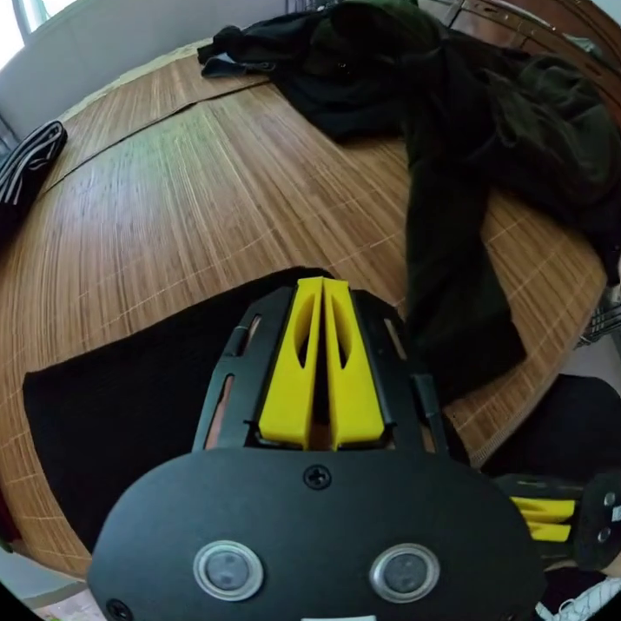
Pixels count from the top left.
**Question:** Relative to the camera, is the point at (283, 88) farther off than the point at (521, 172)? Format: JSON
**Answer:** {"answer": true}

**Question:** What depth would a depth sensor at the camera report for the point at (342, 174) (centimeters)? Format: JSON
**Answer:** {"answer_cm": 35.0}

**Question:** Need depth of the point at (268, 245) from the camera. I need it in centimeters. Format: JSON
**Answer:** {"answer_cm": 31.1}

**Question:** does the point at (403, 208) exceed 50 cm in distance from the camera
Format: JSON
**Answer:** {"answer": false}

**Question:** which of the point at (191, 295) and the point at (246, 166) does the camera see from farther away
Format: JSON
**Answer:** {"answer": "point at (246, 166)"}

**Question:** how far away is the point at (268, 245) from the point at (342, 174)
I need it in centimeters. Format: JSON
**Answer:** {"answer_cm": 17.5}

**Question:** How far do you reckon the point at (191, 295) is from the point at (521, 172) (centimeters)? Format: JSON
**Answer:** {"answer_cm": 56.0}

